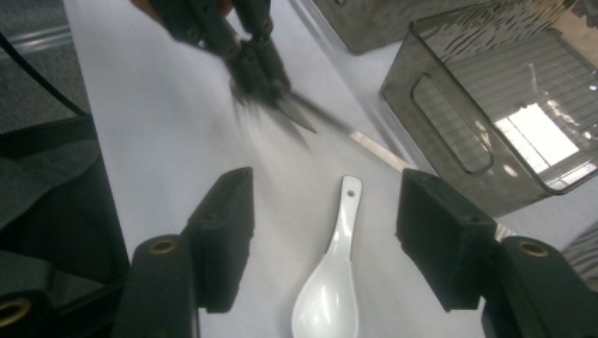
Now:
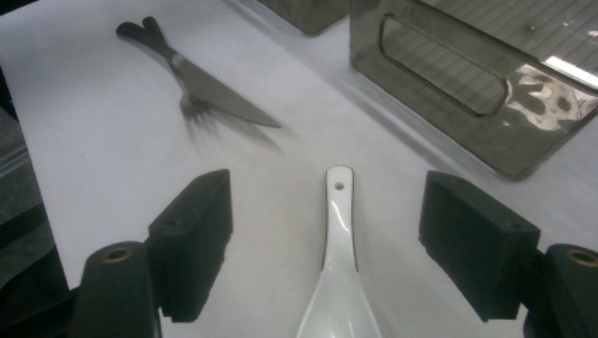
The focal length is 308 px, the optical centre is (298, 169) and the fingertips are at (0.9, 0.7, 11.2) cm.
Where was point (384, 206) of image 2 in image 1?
[378, 217]
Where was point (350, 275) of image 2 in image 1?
[344, 261]
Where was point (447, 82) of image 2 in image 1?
[451, 132]
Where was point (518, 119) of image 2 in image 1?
[491, 183]
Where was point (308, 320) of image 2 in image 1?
[304, 293]
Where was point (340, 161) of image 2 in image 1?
[354, 172]
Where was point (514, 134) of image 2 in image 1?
[485, 191]
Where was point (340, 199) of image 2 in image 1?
[349, 204]
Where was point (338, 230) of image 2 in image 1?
[342, 229]
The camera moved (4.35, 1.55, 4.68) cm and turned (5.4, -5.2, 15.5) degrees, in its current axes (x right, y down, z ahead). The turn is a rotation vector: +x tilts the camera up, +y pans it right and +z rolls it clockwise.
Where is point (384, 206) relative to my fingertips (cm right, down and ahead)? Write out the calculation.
Same point in image 1: (378, 217)
Lens distortion: small
Corrected for the turn = (378, 217) rotated by (-5.4, 5.2, -15.5) degrees = (424, 221)
Disparity in x = 424 - 384 = 40 px
Pixels from centre = 424 - 298 = 126 px
Depth = (focal length × move right - pixels from centre × move ahead) / disparity = (308 × 4.35 - 126 × 4.68) / 40 = (1339.8 - 589.68) / 40 = 750.12 / 40 = 18.8 cm
Right of the camera = (x - centre x) × depth / focal length = (384 - 298) × 18.8 / 308 = 5.2 cm
Down from the camera = (y - centre y) × depth / focal length = (206 - 169) × 18.8 / 308 = 2.3 cm
From the fingertips = (right, down, depth) - fingertips = (5.2, 2.3, 18.8) - (0.9, 0.7, 11.2) = (4.3, 1.6, 7.6) cm
Between the fingers? no
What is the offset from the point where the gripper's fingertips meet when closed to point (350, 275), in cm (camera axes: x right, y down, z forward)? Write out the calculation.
Same point in image 1: (344, 261)
Lens distortion: small
Corrected for the turn = (344, 261) rotated by (-5.4, 5.2, -15.5) degrees = (403, 275)
Disparity in x = 403 - 350 = 53 px
Pixels from centre = 403 - 298 = 105 px
Depth = (focal length × move right - pixels from centre × move ahead) / disparity = (308 × 4.35 - 105 × 4.68) / 53 = (1339.8 - 491.4) / 53 = 848.4 / 53 = 16.0 cm
Right of the camera = (x - centre x) × depth / focal length = (350 - 298) × 16.0 / 308 = 2.7 cm
Down from the camera = (y - centre y) × depth / focal length = (275 - 169) × 16.0 / 308 = 5.5 cm
From the fingertips = (right, down, depth) - fingertips = (2.7, 5.5, 16.0) - (0.9, 0.7, 11.2) = (1.8, 4.8, 4.8) cm
Between the fingers? no
